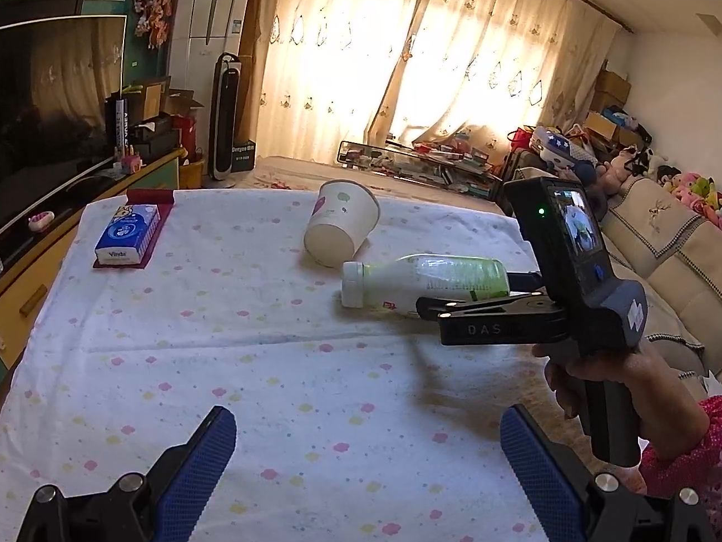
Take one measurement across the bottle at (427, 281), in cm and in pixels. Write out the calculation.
Physical size ≈ 14.8 cm
Edges: (340, 293), (506, 272)
Size in the image = sqrt((506 - 340)^2 + (293 - 272)^2) = 167 px
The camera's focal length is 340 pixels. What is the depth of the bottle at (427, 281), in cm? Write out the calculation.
Depth = focal length * physical size / size in the image = 340 * 14.8 / 167 = 30.1 cm
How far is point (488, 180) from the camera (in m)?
2.44
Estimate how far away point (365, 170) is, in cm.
238.9
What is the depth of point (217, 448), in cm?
9.7
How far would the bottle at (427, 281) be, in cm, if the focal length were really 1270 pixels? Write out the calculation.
Depth = focal length * physical size / size in the image = 1270 * 14.8 / 167 = 112.6 cm
